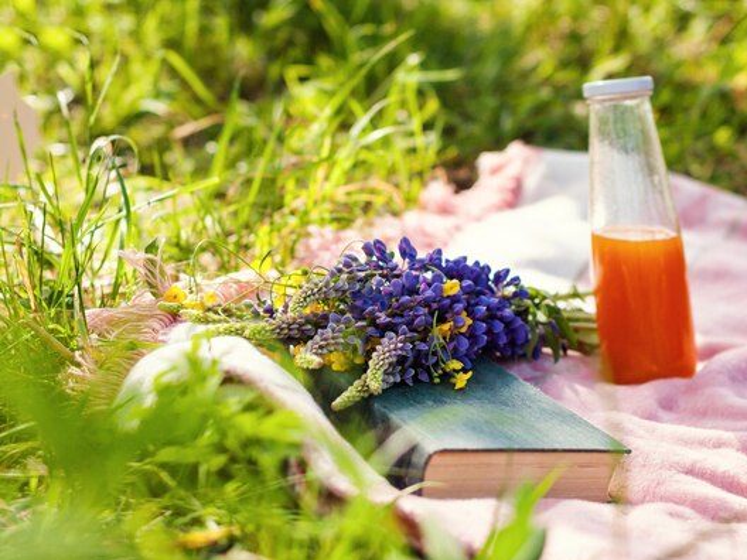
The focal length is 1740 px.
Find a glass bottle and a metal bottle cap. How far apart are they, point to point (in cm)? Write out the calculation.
Glass bottle: at (634, 241), depth ≈ 142.2 cm
Metal bottle cap: at (617, 86), depth ≈ 137.5 cm
Offset across the image ≈ 12.2 cm
Depth offset = 142.2 − 137.5 = 4.7 cm
Distance = √(offset across the image² + depth offset²) = √(12.2² + 4.7²) = 13.1 cm
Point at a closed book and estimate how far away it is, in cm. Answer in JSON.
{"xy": [483, 437], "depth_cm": 115.6}
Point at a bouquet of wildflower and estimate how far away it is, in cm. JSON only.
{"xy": [408, 318], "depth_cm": 124.2}
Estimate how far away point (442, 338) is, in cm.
125.3
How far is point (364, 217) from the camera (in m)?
1.739
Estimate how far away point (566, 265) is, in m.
1.691
